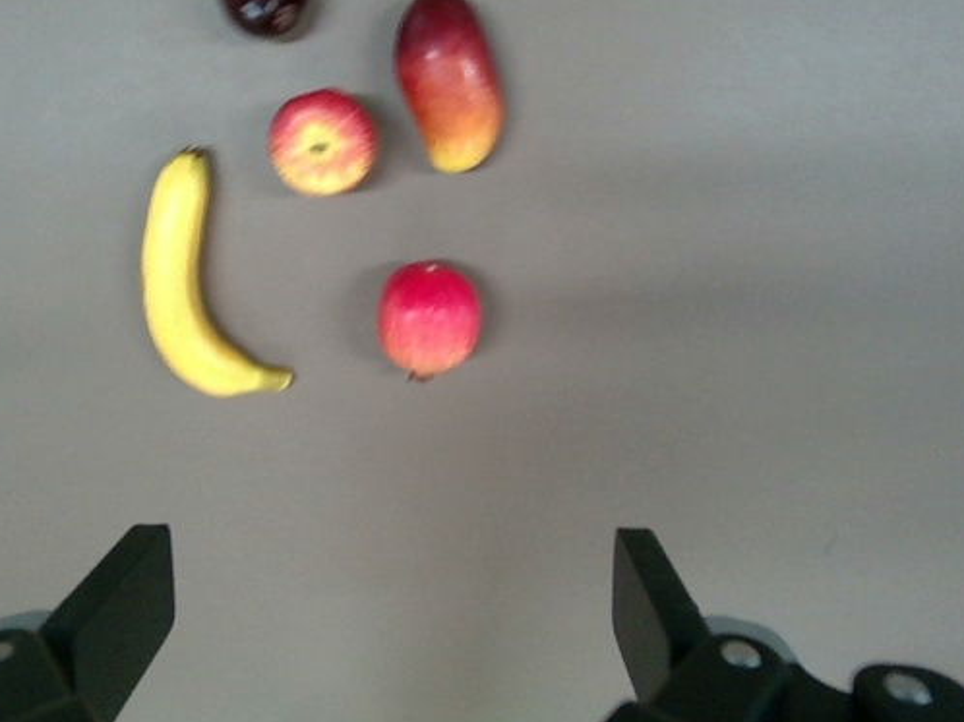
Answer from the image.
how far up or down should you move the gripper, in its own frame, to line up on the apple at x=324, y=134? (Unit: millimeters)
Go 131mm up.

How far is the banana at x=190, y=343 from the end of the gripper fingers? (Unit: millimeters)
The banana is 427mm away.

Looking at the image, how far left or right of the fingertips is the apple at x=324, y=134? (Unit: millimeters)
67mm left, roughly.

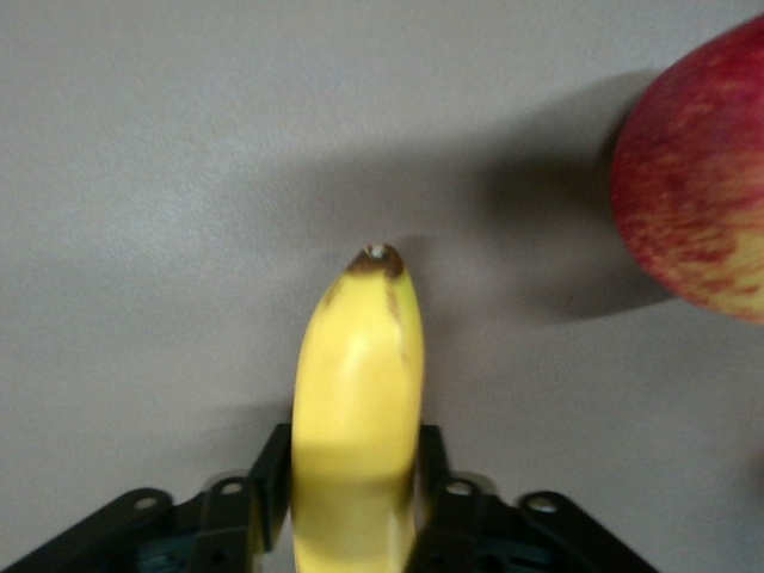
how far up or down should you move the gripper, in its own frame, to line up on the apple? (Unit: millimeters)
Go 96mm up.

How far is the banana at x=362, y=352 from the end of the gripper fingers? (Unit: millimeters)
The banana is 57mm away.

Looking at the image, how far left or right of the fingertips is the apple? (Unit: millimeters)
72mm right, roughly.

